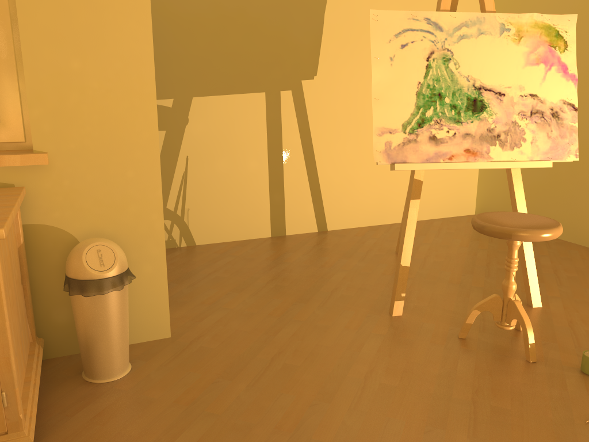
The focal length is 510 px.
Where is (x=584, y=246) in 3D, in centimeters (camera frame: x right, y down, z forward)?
(209, 18, 367)

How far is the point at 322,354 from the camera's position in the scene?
212 cm

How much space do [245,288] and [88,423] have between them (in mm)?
1282

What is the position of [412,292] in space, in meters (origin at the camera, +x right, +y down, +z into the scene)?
(0.65, 0.39, 2.80)

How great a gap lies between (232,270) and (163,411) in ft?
4.77

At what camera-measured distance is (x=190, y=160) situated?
3.54 meters

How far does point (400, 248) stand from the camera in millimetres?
2521

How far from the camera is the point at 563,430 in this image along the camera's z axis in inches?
64.8

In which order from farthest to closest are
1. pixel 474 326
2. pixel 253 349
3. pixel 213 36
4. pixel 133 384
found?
pixel 213 36, pixel 474 326, pixel 253 349, pixel 133 384

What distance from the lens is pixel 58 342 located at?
209 cm

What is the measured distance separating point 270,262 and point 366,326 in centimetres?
107

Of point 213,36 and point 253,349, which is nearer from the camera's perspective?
point 253,349

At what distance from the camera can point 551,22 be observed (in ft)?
8.21

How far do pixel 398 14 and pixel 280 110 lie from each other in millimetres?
1463

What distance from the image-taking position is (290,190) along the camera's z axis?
153 inches

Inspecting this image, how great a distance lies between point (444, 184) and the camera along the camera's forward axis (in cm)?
447

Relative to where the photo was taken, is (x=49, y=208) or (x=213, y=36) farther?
(x=213, y=36)

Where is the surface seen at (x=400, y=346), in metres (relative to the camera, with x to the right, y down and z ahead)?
(0.46, 0.54, 2.20)

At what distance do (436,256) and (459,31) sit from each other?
1.53 metres

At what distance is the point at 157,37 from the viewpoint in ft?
10.8

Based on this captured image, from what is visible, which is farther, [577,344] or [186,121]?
[186,121]

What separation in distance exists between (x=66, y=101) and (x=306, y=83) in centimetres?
215

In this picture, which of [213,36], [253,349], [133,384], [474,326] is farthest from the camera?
[213,36]
